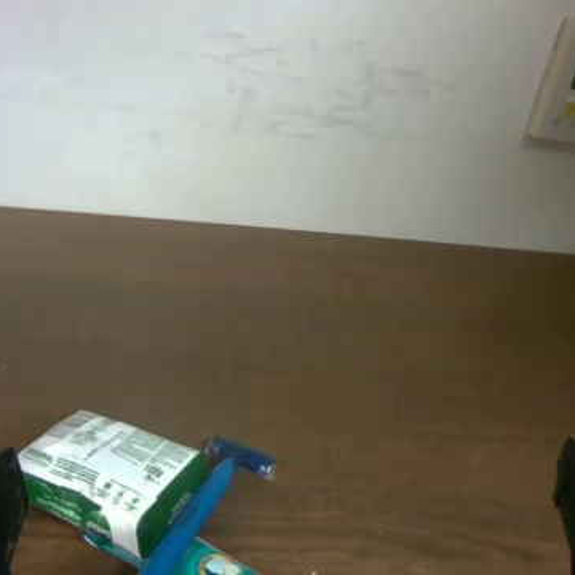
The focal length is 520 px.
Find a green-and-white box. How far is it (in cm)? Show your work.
Pixel: (114, 478)
Edge pixels: (82, 527), (132, 427)
Apparent size = sqrt((132 - 82)^2 + (527 - 427)^2) = 112 px
Physical size: about 5.3 cm
Distance = focal length * physical size / apparent size = 520 * 5.3 / 112 = 24.6 cm
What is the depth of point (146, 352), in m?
0.396
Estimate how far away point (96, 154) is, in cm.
57.7
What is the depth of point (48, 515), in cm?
26.5
